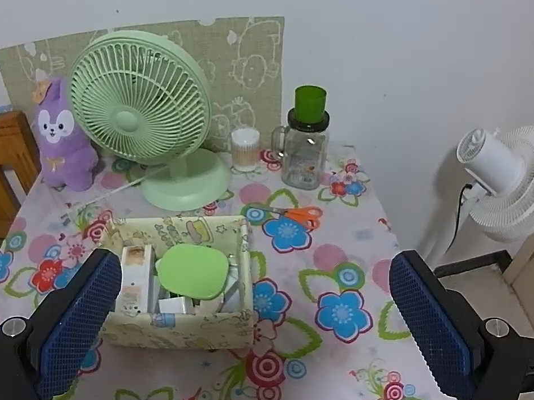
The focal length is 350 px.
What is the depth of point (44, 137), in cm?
59.2
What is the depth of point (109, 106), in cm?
43.0
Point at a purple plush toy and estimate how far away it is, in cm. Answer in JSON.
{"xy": [69, 158], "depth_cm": 60.6}
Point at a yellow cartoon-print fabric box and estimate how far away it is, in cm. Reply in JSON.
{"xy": [221, 232], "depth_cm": 47.0}
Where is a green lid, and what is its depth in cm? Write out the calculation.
Position in the image: (308, 97)
Edge pixels: (308, 124), (311, 85)
Size in the image = √((311 − 308)² + (124 − 85)²) = 39 px
Real size ≈ 6.4 cm
Depth = focal length × real size / size in the image = 350 × 6.4 / 39 = 57.4 cm
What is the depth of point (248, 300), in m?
0.358
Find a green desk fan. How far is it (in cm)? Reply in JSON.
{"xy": [139, 94], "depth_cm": 41.7}
